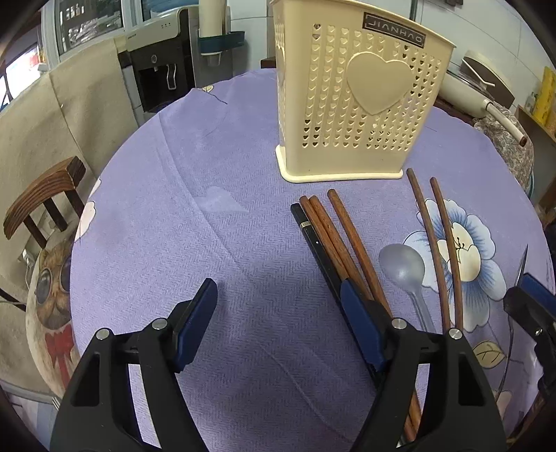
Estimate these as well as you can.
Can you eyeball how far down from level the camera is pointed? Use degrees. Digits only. 55
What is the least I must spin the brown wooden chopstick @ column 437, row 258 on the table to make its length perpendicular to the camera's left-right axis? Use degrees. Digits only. 16
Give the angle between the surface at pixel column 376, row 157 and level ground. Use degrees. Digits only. 89
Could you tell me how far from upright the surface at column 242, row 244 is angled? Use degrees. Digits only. 90
